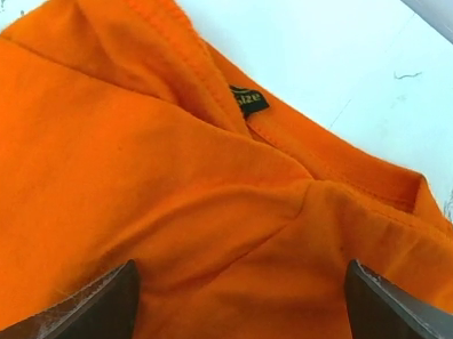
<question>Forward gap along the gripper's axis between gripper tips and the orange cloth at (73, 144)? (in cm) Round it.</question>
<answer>3</answer>
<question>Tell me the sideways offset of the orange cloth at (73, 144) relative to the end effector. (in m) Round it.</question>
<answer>0.06 to the left</answer>
